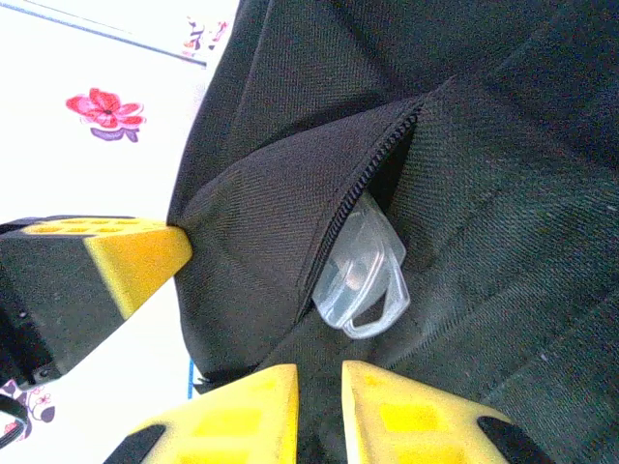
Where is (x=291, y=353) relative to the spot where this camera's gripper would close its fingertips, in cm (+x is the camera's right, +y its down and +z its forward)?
(-1.0, 1.1, 5.5)

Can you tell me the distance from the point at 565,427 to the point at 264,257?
10.0 centimetres

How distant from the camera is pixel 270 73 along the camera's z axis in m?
0.147

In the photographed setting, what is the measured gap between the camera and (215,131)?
0.164 meters

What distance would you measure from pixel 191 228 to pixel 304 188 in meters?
0.069

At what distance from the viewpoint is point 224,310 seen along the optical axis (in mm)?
169

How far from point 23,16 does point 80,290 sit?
0.651 metres

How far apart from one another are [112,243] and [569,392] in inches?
5.99

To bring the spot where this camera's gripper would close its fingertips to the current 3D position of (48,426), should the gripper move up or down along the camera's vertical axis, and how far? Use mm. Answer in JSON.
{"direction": "down", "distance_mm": 251}

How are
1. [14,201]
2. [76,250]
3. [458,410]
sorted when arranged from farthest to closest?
1. [14,201]
2. [76,250]
3. [458,410]

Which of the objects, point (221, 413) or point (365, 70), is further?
point (365, 70)

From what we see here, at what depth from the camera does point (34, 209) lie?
56.2 cm

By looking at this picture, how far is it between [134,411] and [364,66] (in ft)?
2.198

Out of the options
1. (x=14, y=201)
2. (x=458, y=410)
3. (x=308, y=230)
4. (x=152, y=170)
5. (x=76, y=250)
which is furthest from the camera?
(x=152, y=170)

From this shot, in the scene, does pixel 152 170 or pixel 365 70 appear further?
pixel 152 170

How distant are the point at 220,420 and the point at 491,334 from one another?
74mm

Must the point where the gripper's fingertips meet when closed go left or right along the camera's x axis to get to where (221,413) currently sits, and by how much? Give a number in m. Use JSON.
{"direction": "left", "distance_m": 0.019}

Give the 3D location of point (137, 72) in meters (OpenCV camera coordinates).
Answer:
(-0.304, -0.280, 0.650)

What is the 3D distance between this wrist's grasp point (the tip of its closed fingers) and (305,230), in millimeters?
45

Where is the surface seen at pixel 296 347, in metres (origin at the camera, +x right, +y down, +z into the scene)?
(-0.006, 0.045, 0.147)

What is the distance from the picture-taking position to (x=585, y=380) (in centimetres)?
8.8

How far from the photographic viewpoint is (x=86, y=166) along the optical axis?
23.69 inches

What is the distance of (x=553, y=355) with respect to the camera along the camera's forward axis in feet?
0.304

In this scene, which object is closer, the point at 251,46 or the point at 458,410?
the point at 458,410

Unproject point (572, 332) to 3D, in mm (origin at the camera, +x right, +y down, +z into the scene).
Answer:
(62, 24, 89)

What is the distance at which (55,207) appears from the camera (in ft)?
1.889

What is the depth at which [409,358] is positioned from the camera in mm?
123
